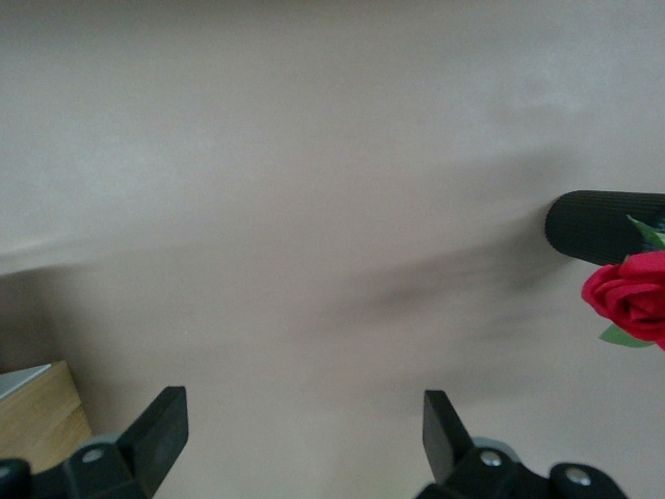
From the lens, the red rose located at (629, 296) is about twenty-five centimetres away.
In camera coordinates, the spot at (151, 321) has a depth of sixty-one centimetres.
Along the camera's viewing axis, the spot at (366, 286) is sixty centimetres out.
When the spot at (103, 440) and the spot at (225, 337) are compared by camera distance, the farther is the spot at (225, 337).
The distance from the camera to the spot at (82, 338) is sixty-one centimetres.
